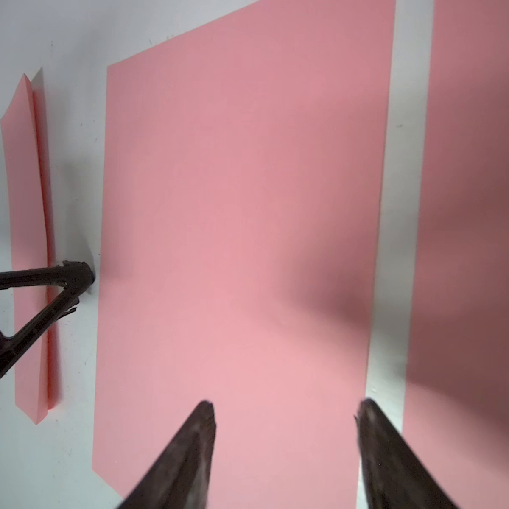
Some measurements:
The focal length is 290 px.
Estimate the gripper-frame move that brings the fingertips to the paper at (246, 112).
Shift 2.1 cm to the left, 8.2 cm up and 10.1 cm forward.
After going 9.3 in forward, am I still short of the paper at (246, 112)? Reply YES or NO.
NO.
